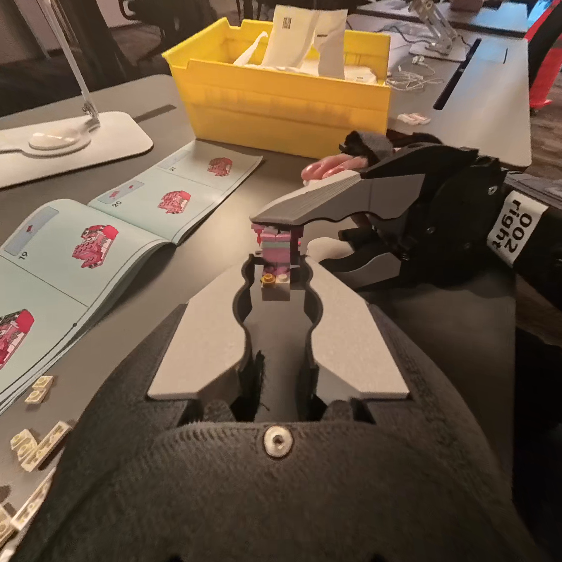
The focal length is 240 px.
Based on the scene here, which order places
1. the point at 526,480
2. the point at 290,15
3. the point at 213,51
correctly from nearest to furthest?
the point at 526,480 < the point at 290,15 < the point at 213,51

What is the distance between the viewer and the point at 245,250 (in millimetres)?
246

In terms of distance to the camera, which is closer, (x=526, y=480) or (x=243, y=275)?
(x=243, y=275)

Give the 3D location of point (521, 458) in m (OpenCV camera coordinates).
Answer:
(0.228, 0.168, 0.223)

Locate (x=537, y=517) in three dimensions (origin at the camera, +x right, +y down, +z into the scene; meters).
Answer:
(0.195, 0.180, 0.179)

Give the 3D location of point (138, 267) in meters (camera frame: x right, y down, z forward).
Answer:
(-0.127, -0.012, 0.211)

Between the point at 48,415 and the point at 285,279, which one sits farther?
the point at 48,415

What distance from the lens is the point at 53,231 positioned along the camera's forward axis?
0.717ft

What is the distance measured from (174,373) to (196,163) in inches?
13.55

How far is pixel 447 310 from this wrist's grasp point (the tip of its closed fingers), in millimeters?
171

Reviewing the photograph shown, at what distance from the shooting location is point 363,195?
0.437ft

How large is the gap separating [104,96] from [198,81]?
1.007 feet

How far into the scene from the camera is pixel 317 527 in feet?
0.130

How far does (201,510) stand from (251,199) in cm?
29.3

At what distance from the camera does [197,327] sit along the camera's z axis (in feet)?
0.273

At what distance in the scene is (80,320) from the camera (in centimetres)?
18.6

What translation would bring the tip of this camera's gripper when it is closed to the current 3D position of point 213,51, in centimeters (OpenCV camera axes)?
(-11.0, -36.0, 23.3)

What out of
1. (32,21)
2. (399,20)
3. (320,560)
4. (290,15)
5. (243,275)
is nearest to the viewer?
(320,560)

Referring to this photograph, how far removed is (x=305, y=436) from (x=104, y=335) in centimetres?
19.8

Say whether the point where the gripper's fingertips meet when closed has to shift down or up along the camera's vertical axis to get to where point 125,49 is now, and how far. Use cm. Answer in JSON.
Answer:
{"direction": "up", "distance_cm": 264.4}

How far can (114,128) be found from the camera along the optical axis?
379 millimetres

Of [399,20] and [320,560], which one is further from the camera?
[399,20]

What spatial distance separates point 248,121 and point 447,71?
0.689 m

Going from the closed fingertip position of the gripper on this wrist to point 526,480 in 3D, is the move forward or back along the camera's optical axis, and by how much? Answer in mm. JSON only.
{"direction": "forward", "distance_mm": 53}

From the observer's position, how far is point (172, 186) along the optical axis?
0.990 ft

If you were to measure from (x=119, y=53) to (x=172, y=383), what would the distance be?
3.288 metres

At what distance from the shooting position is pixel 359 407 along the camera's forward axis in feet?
0.209
